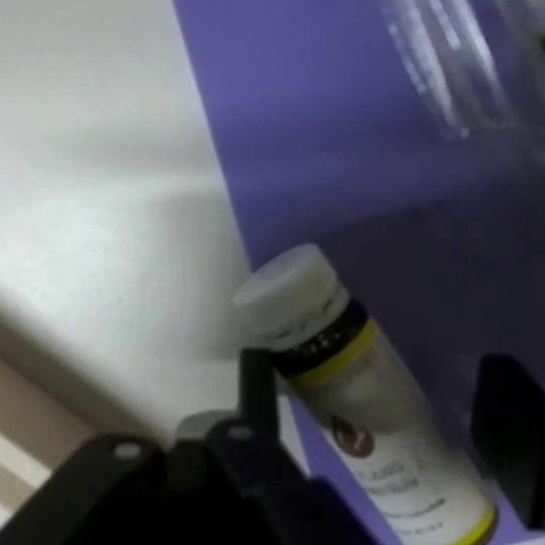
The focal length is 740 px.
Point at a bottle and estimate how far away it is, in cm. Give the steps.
Location: (402, 452)
Endpoints: (329, 440), (412, 376)
Span in the image = sqrt((412 - 329)**2 + (440 - 376)**2) = 105 px
Real span ~ 2.3 cm
Depth = focal length * real span / span in the image = 740 * 2.3 / 105 = 16.2 cm
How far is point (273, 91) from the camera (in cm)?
15.8
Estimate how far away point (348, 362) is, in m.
0.153
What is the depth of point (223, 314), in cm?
17.6
